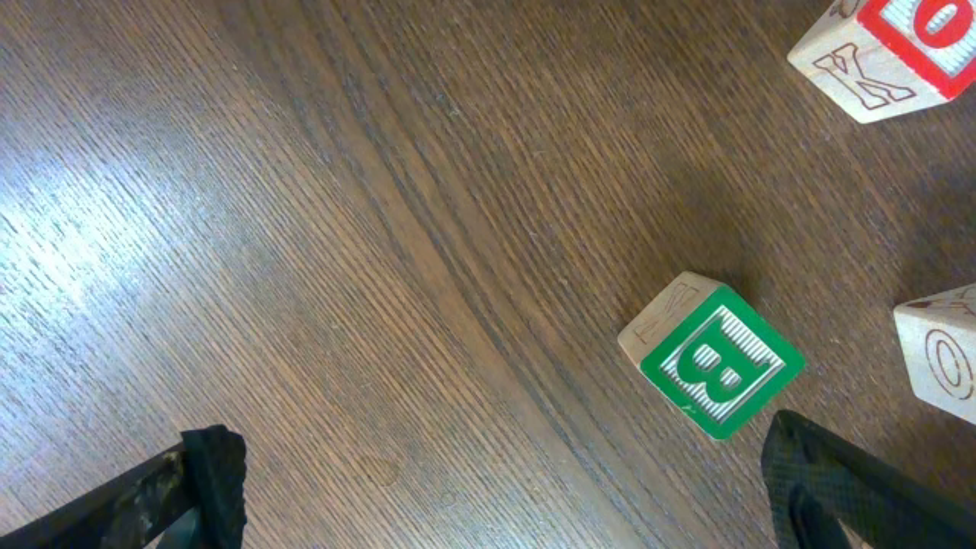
open gripper how much for the block at (703,345)? Give it in centimeters. Leave out the unit. -> 3.9
What's the distance to the block at (703,345) from the camera position? Give it in centimeters. Leave out the unit. -> 12.1
Length of the straight line joining the cube at (934,319) and the block at (703,345)? Give it in centimeters. Leave out the unit. -> 6.7
